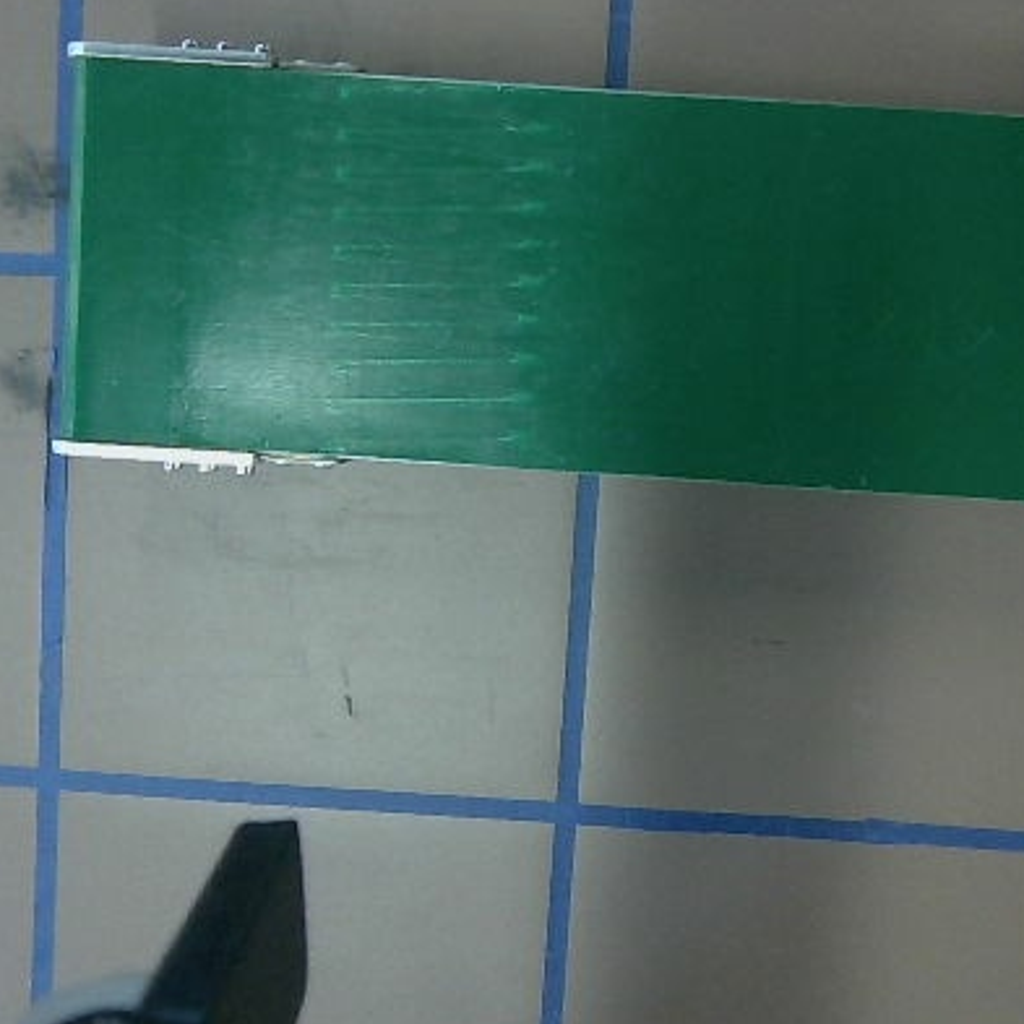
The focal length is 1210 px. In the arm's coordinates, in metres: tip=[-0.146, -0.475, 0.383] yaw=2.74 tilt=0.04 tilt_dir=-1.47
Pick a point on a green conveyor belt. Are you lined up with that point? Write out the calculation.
Green conveyor belt: at (754, 290)
Going straight down, the gripper lands at: (614, 481)
Error right in the image ≈ 0.054 m
Error up in the image ≈ 0.084 m
Image right, in the arm's axes = (cos(yaw), sin(yaw)) = (cos(2.74), sin(2.74)) = (-0.920, 0.391)
Image up, in the arm's axes = (-sin(yaw), cos(yaw)) = (-0.391, -0.920)
Move = error right × image right + error up × image up = 0.054 × (-0.920, 0.391) + 0.084 × (-0.391, -0.920) = (-0.083, -0.056) m
Target = tip + move = (-0.146, -0.475) + (-0.083, -0.056) = (-0.229, -0.531) m
Length of the move = √((-0.083)² + (-0.056)²) = 0.100 m
Lined up (within 0.02 m)? 0.100 ≥ 0.02, so no
